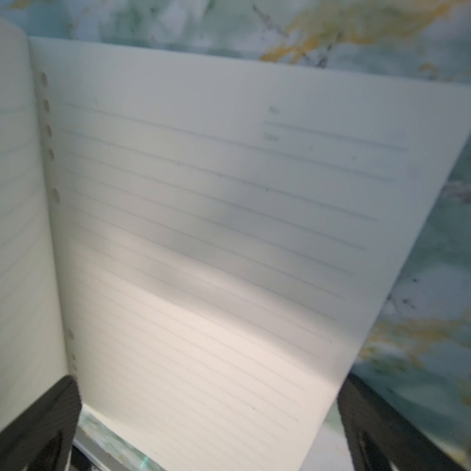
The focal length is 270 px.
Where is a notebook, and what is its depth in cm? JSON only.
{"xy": [142, 220], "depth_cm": 11.1}
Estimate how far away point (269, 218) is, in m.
0.089
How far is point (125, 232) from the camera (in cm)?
11.7
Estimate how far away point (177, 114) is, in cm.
9.0
